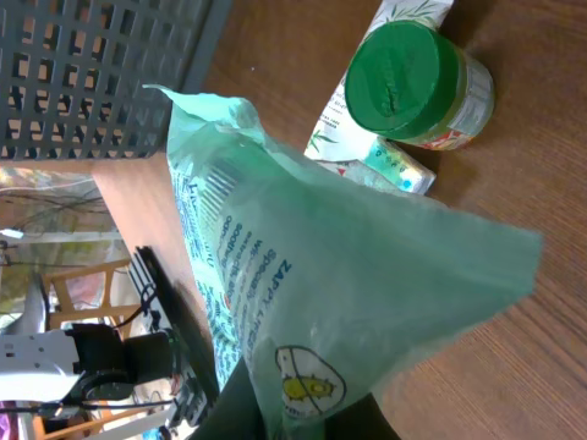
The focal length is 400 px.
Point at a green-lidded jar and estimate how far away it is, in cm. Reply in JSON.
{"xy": [421, 98], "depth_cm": 21.8}
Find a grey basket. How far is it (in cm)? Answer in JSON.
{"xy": [48, 61], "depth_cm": 41.0}
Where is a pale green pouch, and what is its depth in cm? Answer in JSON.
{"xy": [352, 270], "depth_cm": 7.0}
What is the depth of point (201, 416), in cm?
49.7
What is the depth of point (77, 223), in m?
2.464
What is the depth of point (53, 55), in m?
0.408
